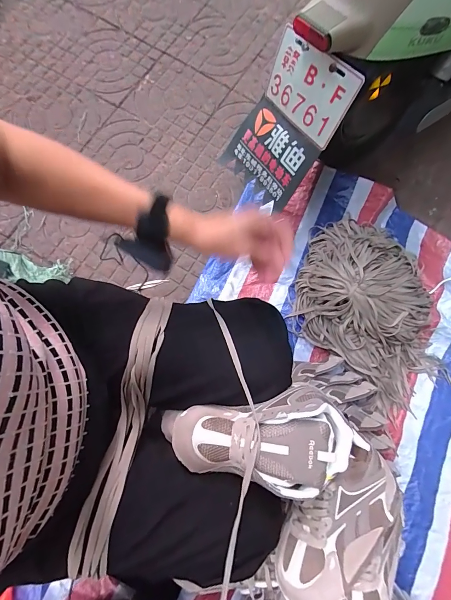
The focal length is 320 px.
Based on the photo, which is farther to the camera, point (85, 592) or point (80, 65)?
point (80, 65)

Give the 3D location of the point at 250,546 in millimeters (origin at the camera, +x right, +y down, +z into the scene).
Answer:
(34, 329, 429)

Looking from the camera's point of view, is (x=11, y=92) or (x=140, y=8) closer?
(x=11, y=92)

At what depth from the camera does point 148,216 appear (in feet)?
1.178

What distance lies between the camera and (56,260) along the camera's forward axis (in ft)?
2.725

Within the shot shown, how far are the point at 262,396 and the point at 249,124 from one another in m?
0.654

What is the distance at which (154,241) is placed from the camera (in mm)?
385

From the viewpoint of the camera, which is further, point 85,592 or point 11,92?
point 11,92

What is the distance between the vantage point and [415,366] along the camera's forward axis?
80.8 centimetres

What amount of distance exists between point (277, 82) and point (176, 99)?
395 mm

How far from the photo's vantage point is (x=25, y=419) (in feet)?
0.816

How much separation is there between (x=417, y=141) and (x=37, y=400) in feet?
3.727

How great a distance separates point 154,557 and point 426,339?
76.8 centimetres

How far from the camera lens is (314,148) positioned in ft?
2.202

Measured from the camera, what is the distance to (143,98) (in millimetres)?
966

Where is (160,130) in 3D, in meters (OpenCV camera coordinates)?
(-0.191, -0.498, 0.948)

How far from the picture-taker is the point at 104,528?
0.393m

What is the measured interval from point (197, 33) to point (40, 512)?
4.212ft

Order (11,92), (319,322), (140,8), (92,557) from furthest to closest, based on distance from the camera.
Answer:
(140,8) → (11,92) → (319,322) → (92,557)

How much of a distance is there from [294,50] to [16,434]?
76.8cm

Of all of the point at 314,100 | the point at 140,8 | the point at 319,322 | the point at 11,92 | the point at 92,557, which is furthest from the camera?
the point at 140,8

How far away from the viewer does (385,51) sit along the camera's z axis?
54.9 centimetres

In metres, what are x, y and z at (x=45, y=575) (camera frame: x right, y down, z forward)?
(-0.228, 0.351, 0.409)
